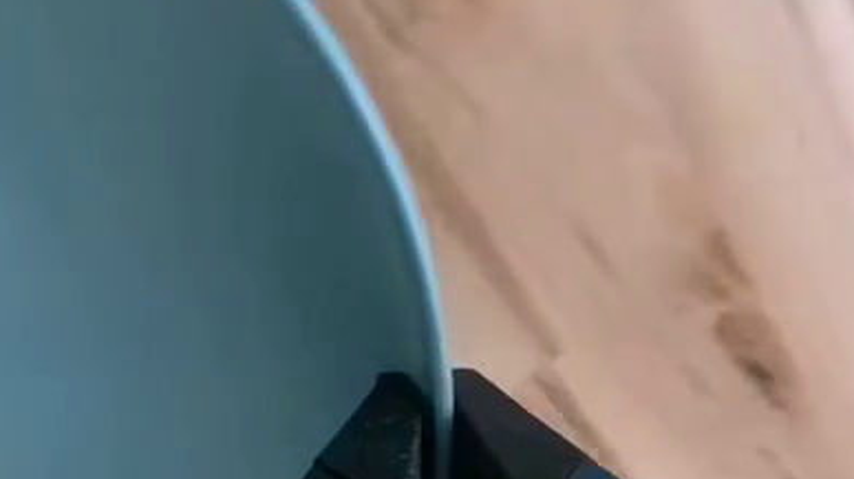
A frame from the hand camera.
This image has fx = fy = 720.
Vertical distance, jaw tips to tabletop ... 47 millimeters
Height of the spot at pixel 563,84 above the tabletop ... 0 millimeters
